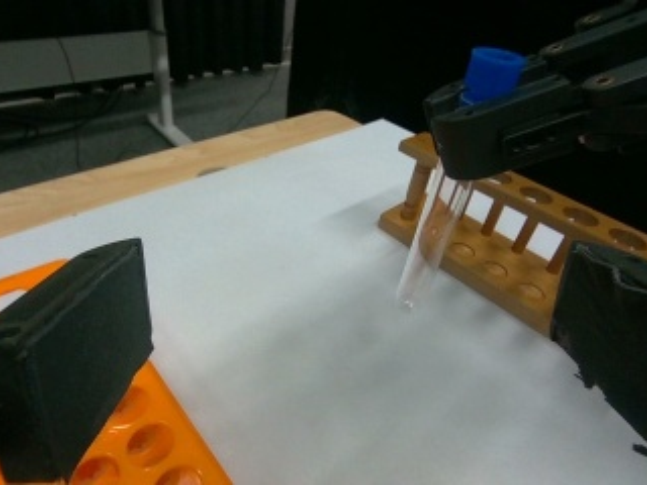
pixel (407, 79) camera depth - 118 centimetres.
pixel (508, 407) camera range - 27 centimetres.
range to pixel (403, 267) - 36 centimetres.
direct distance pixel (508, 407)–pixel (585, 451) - 4 centimetres.
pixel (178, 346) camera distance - 27 centimetres.
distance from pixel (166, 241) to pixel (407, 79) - 100 centimetres.
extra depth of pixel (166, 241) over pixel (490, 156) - 20 centimetres.
